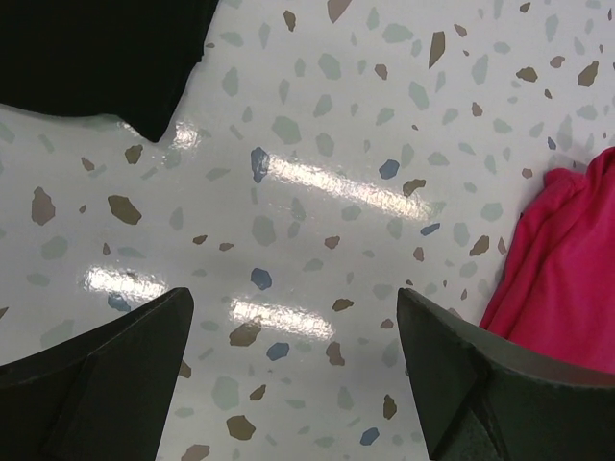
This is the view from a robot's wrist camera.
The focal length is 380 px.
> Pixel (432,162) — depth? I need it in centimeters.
26.6 centimeters.
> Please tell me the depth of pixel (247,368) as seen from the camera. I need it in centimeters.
24.7 centimeters.
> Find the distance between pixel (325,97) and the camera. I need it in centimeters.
24.2 centimeters.
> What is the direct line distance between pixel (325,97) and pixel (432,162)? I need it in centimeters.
8.9 centimeters.
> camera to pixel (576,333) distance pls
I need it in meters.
0.273 meters.
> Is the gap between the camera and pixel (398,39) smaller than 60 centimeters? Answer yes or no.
Yes.
